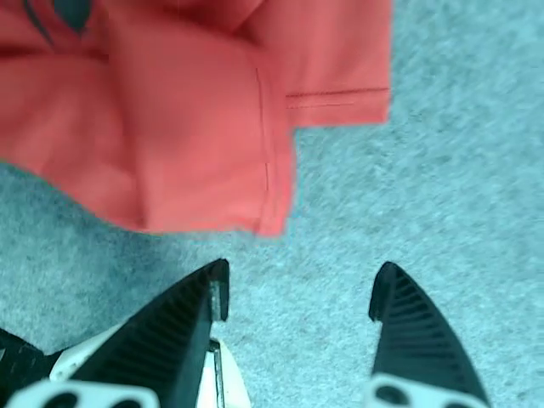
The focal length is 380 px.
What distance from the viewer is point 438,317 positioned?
9.6 cm

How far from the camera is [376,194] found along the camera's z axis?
9.13 inches

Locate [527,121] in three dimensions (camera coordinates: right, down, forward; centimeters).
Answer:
(15.2, -4.6, 22.6)

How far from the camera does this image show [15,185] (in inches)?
8.34

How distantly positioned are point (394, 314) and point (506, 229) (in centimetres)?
19.0

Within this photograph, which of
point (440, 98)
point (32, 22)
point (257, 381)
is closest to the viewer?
point (32, 22)

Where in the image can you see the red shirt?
[187,110]

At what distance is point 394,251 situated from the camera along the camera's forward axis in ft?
0.800

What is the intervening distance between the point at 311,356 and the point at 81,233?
16.6 cm

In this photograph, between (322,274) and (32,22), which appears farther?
(322,274)

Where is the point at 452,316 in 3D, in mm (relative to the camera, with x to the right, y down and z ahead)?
(125, 78, 261)

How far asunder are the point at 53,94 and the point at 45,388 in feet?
0.509

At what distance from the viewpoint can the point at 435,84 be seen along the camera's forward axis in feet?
0.708

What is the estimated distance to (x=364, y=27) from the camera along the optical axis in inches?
7.56

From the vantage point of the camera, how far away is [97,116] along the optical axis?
0.187 metres

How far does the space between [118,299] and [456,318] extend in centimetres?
22.2

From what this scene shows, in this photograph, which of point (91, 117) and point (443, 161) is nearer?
point (91, 117)

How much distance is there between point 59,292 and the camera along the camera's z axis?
0.768 feet
